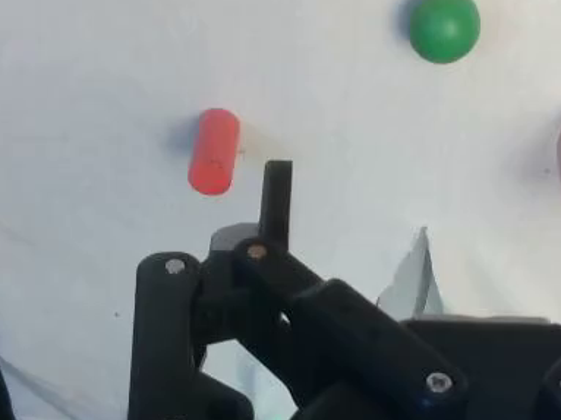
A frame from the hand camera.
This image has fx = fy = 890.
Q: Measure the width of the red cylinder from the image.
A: around 30 mm
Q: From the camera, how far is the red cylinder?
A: around 583 mm
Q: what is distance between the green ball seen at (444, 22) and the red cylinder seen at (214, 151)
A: around 167 mm
